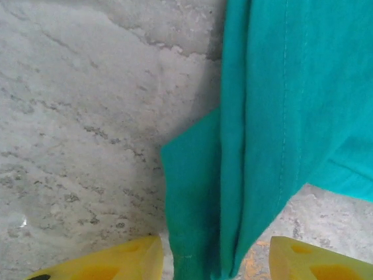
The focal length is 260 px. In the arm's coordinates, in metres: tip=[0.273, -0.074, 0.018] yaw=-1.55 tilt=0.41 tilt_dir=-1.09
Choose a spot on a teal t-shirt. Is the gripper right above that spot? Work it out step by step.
Teal t-shirt: at (215, 219)
Where the gripper would land: (215, 251)
Gap right in the picture ≈ 0.000 m
Gap up in the picture ≈ 0.011 m
Picture right, in the arm's axes = (cos(yaw), sin(yaw)) = (cos(-1.55), sin(-1.55)) = (0.021, -1.000)
Picture up, in the arm's axes = (-sin(yaw), cos(yaw)) = (1.000, 0.021)
Move = gap right × picture right + gap up × picture up = 0.000 × (0.021, -1.000) + 0.011 × (1.000, 0.021) = (0.011, 0.000) m
Goal = tip + move = (0.273, -0.074) + (0.011, 0.000) = (0.284, -0.074) m
Distance to move = √(0.011² + 0.000²) = 0.011 m
Lined up (within 0.02 m)? 0.011 < 0.02, so yes
